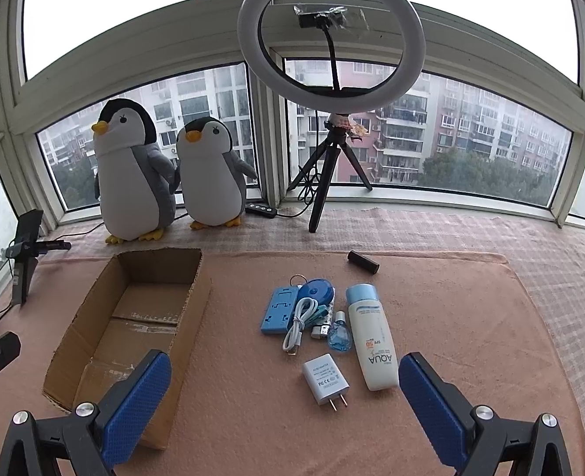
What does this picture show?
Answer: Two robot gripper fingers reach over a cloth-covered surface with an open cardboard box and a few small items, while two penguin plush toys and a ring light stand in front of large windows.
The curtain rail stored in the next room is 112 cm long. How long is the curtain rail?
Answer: 112 cm
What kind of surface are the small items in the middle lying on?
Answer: A pinkish-brown cloth
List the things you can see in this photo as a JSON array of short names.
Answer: ["penguin plush toys", "ring light", "black tripod", "open cardboard box", "white bottle with a blue cap", "white charger plug", "coiled white cable", "round blue case", "small clear blue bottle", "small black cylinder", "blue and black gripper fingers", "windows"]
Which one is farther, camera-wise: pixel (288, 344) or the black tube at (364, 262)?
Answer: The black tube at (364, 262)
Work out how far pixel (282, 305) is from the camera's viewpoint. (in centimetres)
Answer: About 34.6 cm
